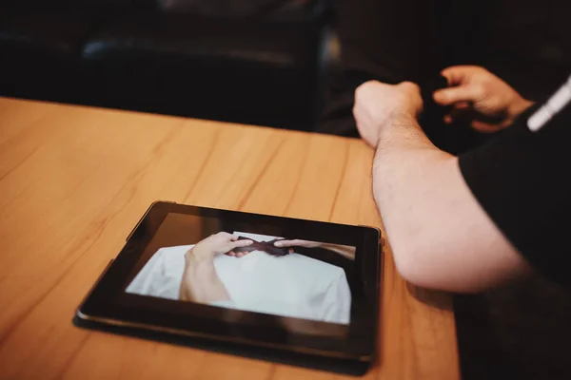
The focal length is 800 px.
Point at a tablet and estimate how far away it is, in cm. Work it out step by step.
Location: (245, 281)
Endpoints: (105, 273), (379, 293)
Apparent size = sqrt((379 - 105)^2 + (293 - 273)^2) = 275 px
Physical size: about 23.6 cm
Distance from the camera = focal length * physical size / apparent size = 800 * 23.6 / 275 = 68.7 cm
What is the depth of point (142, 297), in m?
0.669
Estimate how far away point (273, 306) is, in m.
0.665
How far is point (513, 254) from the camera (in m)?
0.622
